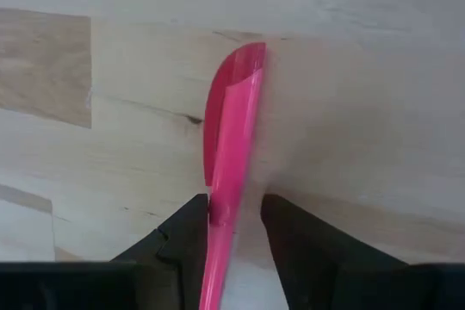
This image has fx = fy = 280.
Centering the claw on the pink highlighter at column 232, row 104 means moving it 0 cm left and 4 cm up.
